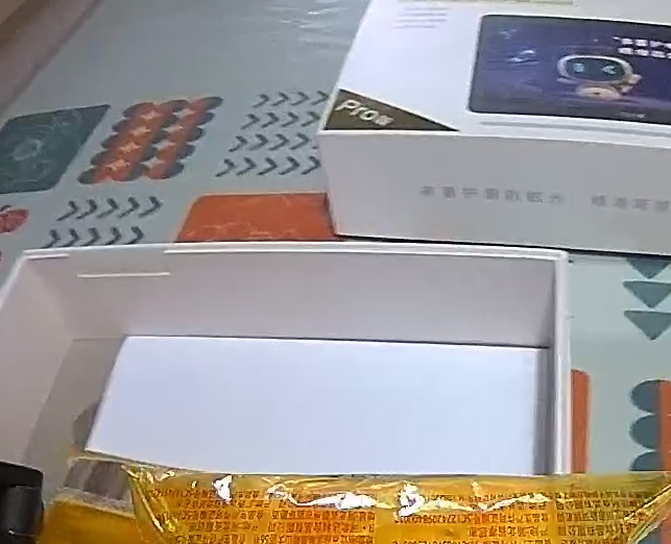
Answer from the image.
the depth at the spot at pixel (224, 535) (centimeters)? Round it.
12 centimeters
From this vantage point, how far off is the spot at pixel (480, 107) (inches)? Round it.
15 inches
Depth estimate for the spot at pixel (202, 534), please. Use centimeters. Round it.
12 centimeters
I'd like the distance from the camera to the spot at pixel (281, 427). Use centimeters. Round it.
33 centimeters
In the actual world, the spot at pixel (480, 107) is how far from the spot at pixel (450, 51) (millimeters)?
60 millimeters
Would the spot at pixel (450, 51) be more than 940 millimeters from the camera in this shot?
No
